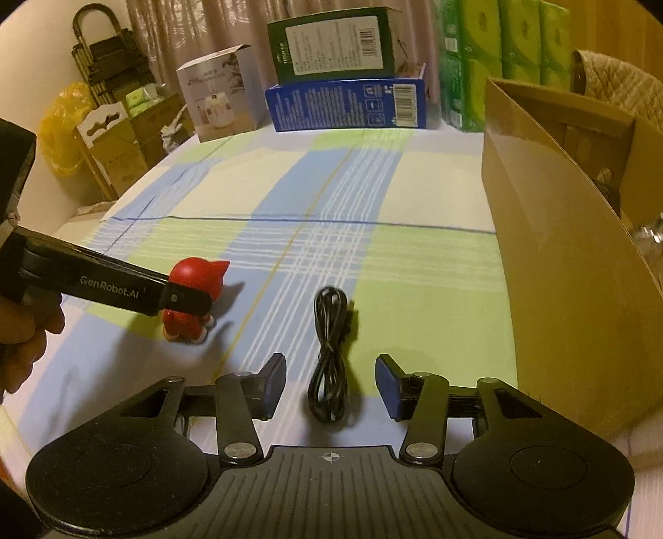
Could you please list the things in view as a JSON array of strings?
["black gripper with two jaws", "hand holding a second black gripper", "small red toy", "bundled black cable", "plaid tablecloth", "open cardboard box", "blue box", "dark green box with a white label", "white box with a picture on it", "green packages", "yellow plastic bag", "folded black hand cart", "curtain", "quilted beige cover"]
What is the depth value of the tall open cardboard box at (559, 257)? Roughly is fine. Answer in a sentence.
The distance between the lens and the tall open cardboard box at (559, 257) is 115 mm.
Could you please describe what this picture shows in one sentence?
A black gripper reaches over a table with a plaid cloth, where a bundled black cable lies in the middle, a second hand-held gripper holds a small red toy on the left, and boxes stand around the far and right sides.
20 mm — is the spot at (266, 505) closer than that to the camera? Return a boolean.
False
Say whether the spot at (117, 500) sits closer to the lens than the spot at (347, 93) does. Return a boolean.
True
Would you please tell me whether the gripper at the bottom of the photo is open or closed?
The gripper is open.
